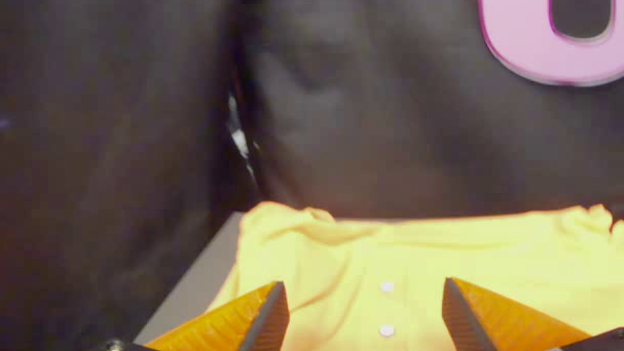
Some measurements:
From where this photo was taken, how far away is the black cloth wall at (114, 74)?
About 298 millimetres.
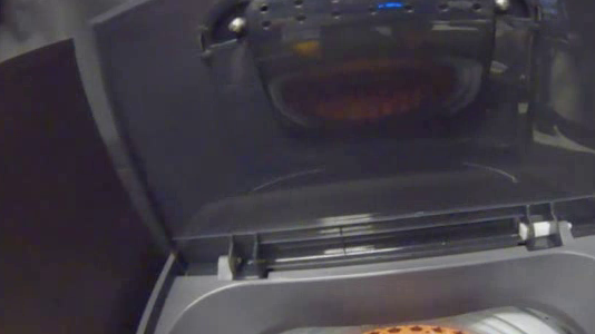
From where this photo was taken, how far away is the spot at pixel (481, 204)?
About 231 millimetres.
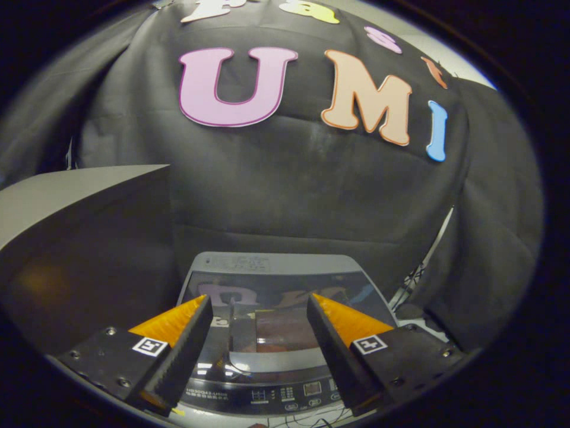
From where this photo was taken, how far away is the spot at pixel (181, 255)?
About 419 millimetres.
